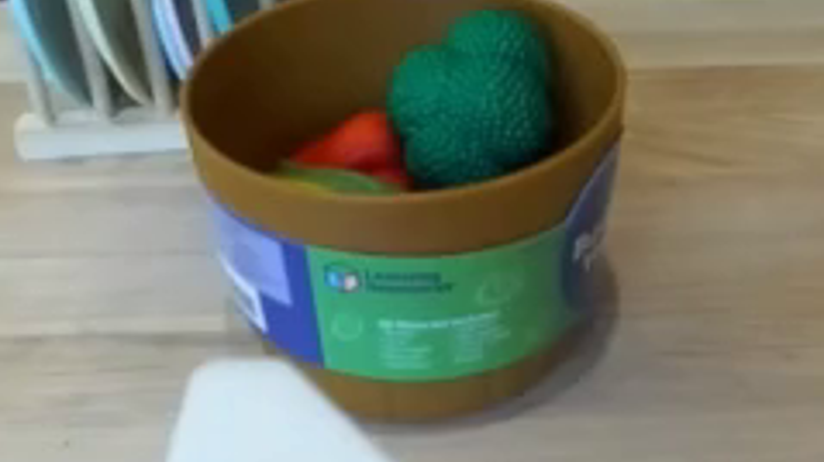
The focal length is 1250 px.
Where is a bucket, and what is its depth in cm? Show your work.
Pixel: (418, 291)
Edges: (208, 199), (608, 199)
Apparent span = 608 − 208 = 400 px
True span ≈ 11.8 cm
Distance = focal length × true span / apparent span = 1250 × 11.8 / 400 = 36.9 cm
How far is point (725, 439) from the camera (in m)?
0.400
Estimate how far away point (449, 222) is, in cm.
34.8
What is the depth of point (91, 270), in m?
0.479
